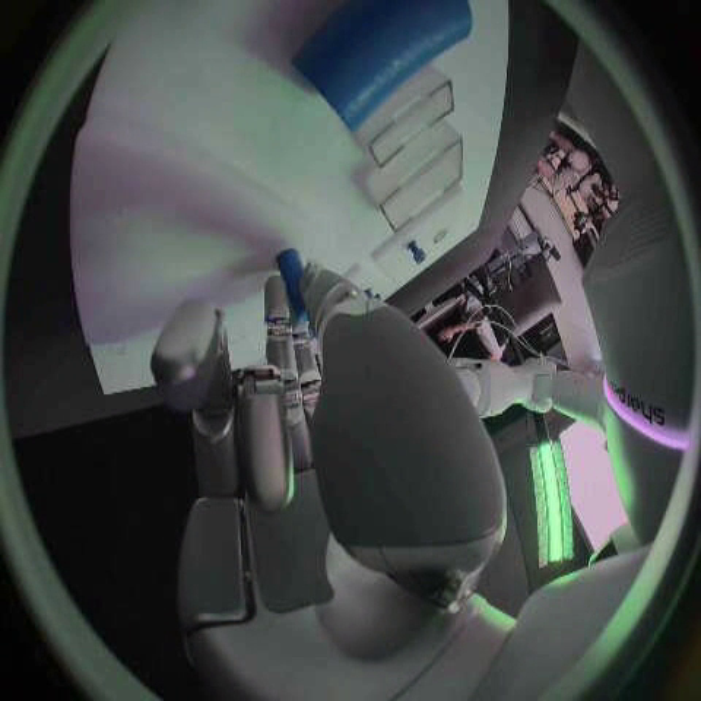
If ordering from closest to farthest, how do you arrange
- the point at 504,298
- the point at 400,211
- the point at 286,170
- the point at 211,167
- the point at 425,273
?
1. the point at 211,167
2. the point at 286,170
3. the point at 400,211
4. the point at 425,273
5. the point at 504,298

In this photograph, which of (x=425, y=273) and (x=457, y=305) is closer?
(x=425, y=273)

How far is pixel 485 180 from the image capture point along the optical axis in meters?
0.157

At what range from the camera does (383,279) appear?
26.3cm

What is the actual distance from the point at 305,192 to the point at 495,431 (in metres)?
3.320

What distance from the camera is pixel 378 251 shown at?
0.194 metres

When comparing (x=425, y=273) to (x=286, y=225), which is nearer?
(x=286, y=225)

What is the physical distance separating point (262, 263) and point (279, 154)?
6.6 cm

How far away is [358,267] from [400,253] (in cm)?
5.7

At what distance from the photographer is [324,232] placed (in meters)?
0.137

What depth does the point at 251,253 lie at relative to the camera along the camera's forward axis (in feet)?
0.375

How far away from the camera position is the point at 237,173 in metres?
0.069

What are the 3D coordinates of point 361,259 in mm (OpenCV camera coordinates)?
(16, -74, 191)

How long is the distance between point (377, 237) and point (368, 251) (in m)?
0.017

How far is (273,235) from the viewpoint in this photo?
0.113 metres

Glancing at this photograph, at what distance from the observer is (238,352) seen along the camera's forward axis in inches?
8.86

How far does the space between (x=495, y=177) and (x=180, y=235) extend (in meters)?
0.304

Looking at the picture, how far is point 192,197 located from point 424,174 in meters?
0.134

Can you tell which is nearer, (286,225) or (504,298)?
(286,225)

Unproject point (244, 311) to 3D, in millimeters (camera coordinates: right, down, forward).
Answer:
(-92, -28, 163)

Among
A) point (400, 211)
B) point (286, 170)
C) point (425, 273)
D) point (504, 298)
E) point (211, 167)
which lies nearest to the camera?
point (211, 167)

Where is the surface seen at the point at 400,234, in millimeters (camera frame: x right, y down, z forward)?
(56, -93, 179)

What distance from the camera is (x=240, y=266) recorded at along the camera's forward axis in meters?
0.118
